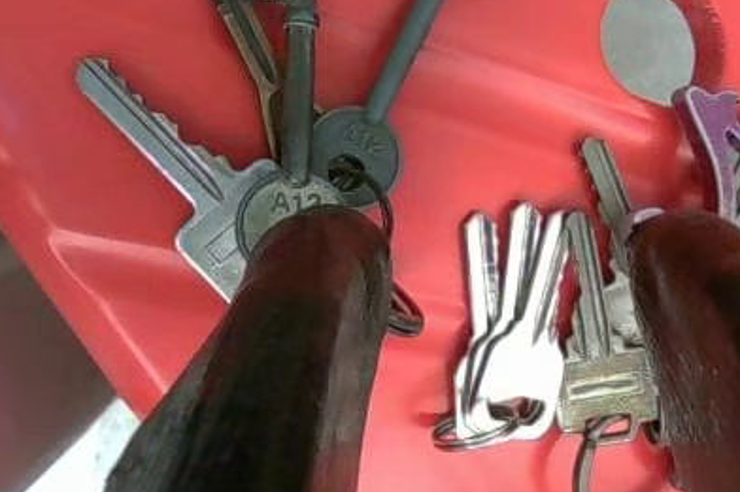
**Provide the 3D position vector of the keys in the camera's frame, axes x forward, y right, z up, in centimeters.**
(14.9, 1.0, -2.5)

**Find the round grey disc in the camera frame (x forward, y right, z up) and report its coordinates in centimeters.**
(15.9, 3.6, 3.0)

